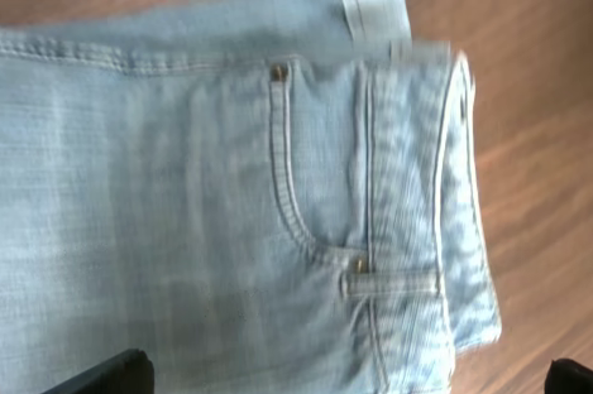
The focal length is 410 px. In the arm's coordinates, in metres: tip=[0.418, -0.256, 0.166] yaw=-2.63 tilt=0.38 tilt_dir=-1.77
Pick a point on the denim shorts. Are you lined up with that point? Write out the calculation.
Denim shorts: at (214, 207)
Where the gripper would land: (281, 237)
Offset right in the image ≈ -0.039 m
Offset up in the image ≈ 0.020 m
Image right, in the arm's axes = (cos(yaw), sin(yaw)) = (cos(-2.63), sin(-2.63)) = (-0.872, -0.490)
Image up, in the arm's axes = (-sin(yaw), cos(yaw)) = (0.490, -0.872)
Move = offset right · image right + offset up · image up = -0.039 · (-0.872, -0.490) + 0.020 · (0.490, -0.872) = (0.044, 0.002) m
Goal = tip + move = (0.418, -0.256) + (0.044, 0.002) = (0.462, -0.254) m
Distance to move = √(0.044² + 0.002²) = 0.044 m
Lined up (within 0.02 m)? 0.044 ≥ 0.02, so no
